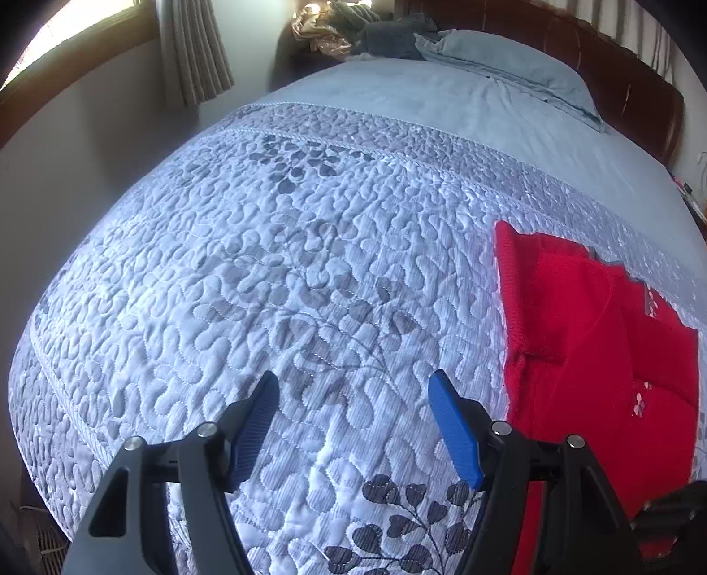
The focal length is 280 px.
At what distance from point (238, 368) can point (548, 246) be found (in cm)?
37.1

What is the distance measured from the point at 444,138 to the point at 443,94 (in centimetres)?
29.8

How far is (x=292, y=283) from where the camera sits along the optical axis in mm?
242

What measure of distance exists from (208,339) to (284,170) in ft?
0.81

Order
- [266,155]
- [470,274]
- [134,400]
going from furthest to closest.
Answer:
[266,155] → [470,274] → [134,400]

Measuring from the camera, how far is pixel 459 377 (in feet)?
0.66

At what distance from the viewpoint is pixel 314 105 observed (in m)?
0.49

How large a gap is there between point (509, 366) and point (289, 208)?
0.897 ft

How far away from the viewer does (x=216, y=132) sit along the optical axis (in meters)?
0.43

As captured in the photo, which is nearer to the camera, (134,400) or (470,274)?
(134,400)

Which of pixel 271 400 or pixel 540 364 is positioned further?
pixel 540 364

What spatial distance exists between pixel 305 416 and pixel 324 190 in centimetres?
25.1

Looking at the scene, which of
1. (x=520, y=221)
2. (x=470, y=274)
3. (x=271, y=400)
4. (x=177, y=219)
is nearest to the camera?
(x=271, y=400)

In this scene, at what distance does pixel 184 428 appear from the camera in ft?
0.51

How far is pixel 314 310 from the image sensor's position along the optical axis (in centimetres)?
22.6

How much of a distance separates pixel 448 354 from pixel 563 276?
0.19 metres

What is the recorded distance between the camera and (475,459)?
0.208 ft

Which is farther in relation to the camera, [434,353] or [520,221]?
[520,221]

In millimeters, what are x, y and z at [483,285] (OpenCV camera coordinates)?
(130, -3, 255)

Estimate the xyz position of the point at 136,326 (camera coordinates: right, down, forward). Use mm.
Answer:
(-205, 33, 199)

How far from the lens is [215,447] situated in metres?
0.06

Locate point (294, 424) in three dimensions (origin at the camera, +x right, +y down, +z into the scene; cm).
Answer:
(-4.1, 9.3, 16.9)

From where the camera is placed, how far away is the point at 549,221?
0.33 metres
